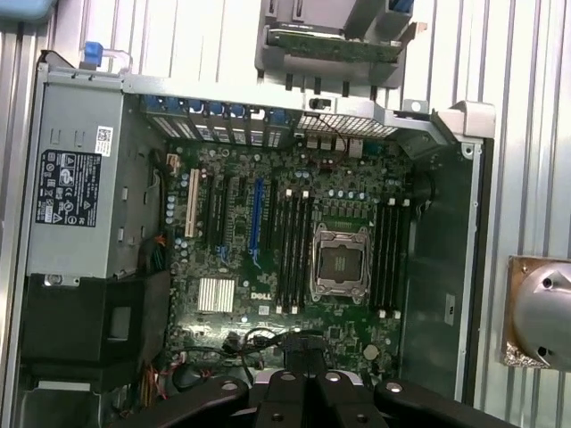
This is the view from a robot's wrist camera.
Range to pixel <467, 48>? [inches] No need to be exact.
Roughly 20 inches from the viewpoint.
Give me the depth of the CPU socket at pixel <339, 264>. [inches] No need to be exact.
Estimated at 18 inches.
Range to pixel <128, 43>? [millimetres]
I'd say 470 millimetres.
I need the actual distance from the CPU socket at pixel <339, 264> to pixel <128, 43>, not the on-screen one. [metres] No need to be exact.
Roughly 0.41 metres in a straight line.
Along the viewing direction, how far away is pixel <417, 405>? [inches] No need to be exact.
Depth: 3 inches.
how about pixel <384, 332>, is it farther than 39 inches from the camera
Nope.
